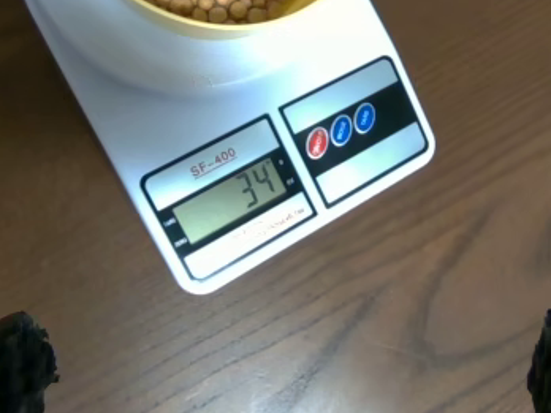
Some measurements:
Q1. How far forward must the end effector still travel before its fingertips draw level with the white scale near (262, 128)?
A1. Roughly 157 millimeters ahead of the tips.

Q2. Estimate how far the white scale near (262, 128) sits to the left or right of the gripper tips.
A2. 16 millimeters to the left or so.

